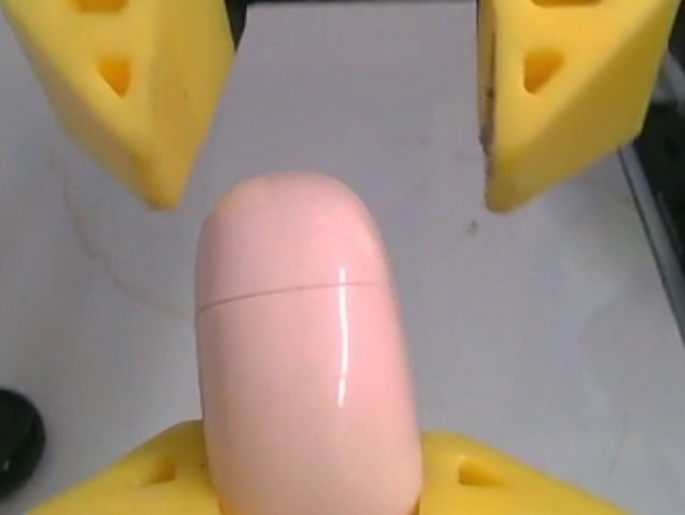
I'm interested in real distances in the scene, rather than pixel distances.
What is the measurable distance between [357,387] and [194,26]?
0.081 meters

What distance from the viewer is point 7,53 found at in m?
0.552

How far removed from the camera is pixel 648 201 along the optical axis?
1.481ft

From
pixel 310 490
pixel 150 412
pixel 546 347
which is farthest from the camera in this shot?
pixel 546 347

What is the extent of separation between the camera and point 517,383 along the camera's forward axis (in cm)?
37.4

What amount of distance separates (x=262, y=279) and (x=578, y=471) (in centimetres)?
30.0

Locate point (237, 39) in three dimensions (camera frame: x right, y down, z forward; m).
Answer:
(-0.022, -0.046, 0.170)

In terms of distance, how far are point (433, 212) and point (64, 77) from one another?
34.5cm

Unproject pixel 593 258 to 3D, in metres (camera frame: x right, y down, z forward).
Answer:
(0.126, 0.000, 0.424)

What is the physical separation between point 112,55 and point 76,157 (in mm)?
387

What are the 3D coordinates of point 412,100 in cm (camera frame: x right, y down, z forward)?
(4.3, -9.8, 51.4)

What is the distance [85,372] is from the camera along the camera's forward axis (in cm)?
37.7

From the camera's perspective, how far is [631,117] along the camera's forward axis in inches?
4.69

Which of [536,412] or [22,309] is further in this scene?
[22,309]

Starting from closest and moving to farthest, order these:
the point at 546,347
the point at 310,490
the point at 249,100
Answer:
the point at 310,490
the point at 546,347
the point at 249,100

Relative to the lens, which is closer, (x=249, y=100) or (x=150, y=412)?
(x=150, y=412)

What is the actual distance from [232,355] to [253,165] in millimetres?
404

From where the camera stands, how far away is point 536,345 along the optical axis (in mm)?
388

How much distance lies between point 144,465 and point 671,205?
410 mm

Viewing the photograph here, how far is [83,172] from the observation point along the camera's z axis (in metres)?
0.469

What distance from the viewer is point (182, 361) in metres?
0.381

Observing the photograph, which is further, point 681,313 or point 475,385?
point 681,313

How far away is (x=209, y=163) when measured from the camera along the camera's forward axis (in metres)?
0.474
